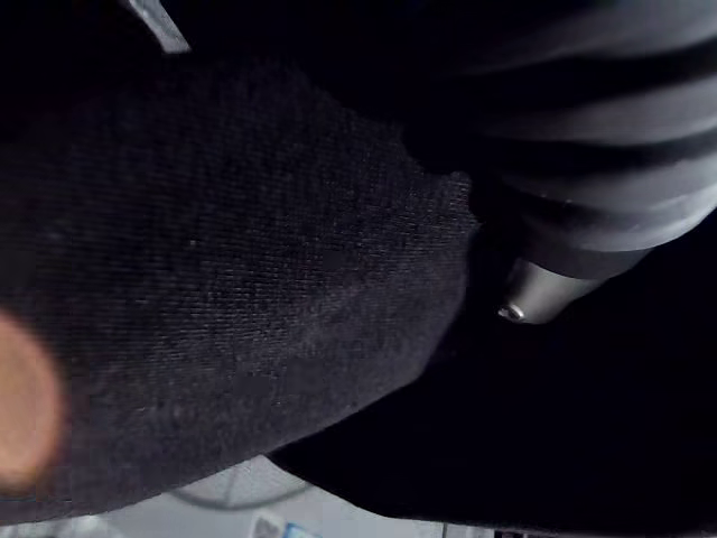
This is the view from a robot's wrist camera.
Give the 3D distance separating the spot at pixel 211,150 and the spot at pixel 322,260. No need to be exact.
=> 3 cm.
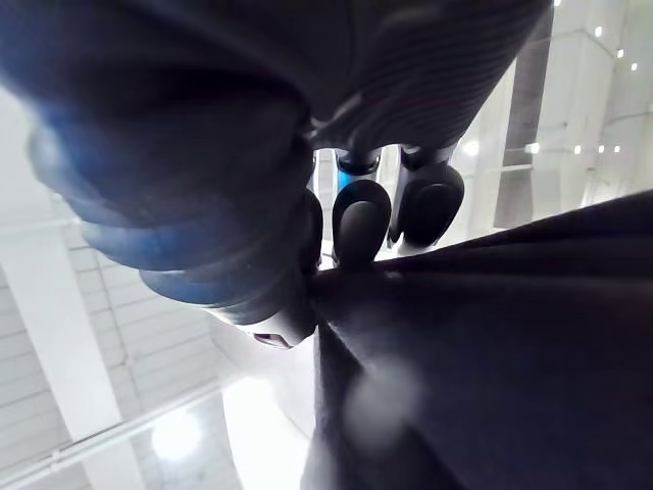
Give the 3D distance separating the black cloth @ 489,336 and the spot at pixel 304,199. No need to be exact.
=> 6 cm.
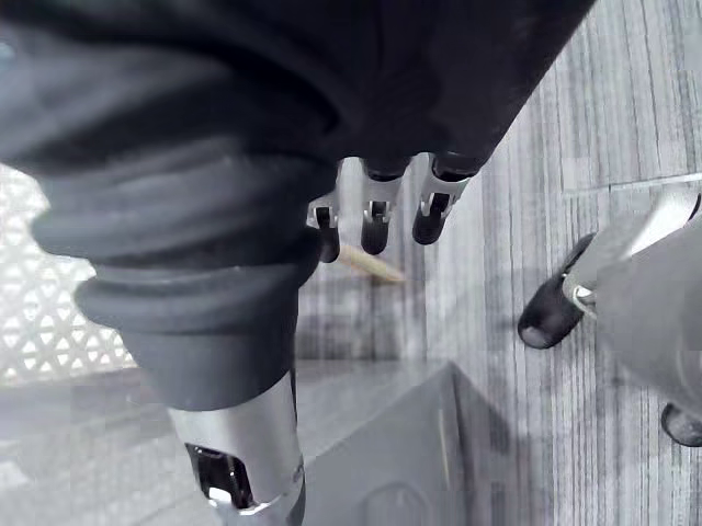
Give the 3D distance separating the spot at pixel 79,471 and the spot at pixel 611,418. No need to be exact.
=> 65 cm.
